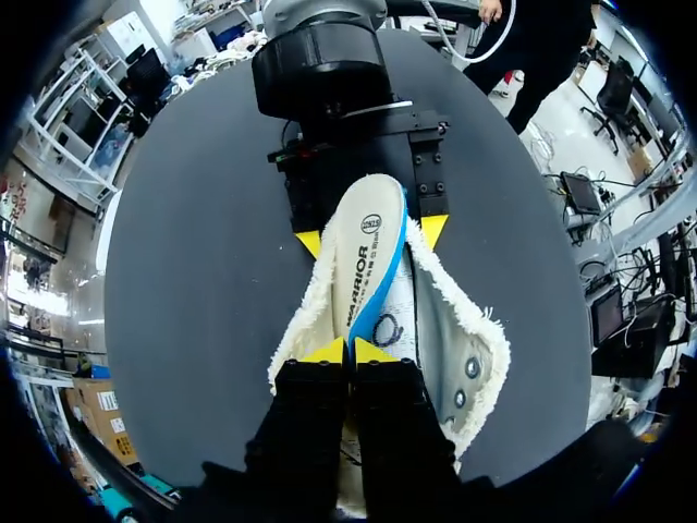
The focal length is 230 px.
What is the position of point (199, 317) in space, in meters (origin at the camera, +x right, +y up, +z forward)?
(-0.156, -0.063, 0.195)

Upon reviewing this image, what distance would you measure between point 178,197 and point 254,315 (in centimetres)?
21.0

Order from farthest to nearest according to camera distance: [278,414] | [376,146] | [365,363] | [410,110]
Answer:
[376,146] > [410,110] > [365,363] > [278,414]

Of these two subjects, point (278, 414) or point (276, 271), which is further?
point (276, 271)

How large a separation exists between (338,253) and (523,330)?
0.179m

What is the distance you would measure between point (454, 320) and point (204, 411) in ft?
0.836

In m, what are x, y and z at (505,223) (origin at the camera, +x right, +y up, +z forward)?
(0.150, 0.032, 0.186)

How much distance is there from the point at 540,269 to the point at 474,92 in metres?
0.265

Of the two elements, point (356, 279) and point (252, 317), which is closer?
point (356, 279)

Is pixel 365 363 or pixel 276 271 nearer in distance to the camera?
pixel 365 363

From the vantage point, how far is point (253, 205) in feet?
0.724

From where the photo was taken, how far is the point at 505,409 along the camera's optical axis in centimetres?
14.0

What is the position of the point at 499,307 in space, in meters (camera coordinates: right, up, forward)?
(0.129, -0.044, 0.167)

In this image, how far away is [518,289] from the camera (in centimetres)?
16.8

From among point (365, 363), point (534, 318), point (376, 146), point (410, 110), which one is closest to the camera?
point (365, 363)

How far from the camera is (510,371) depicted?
0.150 metres

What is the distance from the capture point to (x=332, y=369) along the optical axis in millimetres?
81

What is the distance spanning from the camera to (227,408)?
0.167 m

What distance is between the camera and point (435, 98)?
23.7 centimetres

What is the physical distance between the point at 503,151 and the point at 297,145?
0.752ft

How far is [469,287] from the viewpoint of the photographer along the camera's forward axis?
0.176 meters

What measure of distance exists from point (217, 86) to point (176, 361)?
51.0 centimetres

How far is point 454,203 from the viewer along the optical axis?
0.644 ft
